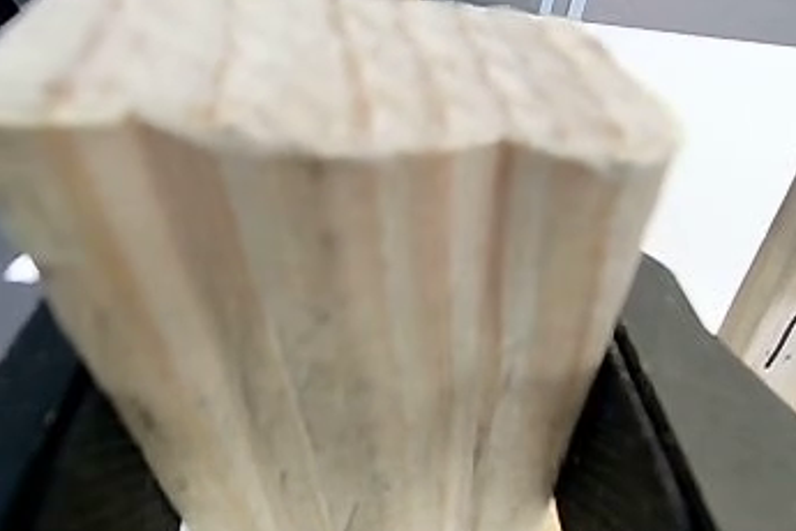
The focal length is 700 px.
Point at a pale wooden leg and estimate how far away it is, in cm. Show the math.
Position in the image: (333, 227)
Opposite edges: (131, 427), (660, 107)
Span in the image = √((660 − 131)² + (427 − 107)²) = 618 px
Real span ≈ 5.5 cm
Depth = focal length × real span / span in the image = 700 × 5.5 / 618 = 6.2 cm
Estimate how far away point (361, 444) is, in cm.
6.8
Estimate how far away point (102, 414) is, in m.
0.062
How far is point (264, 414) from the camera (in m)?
0.065
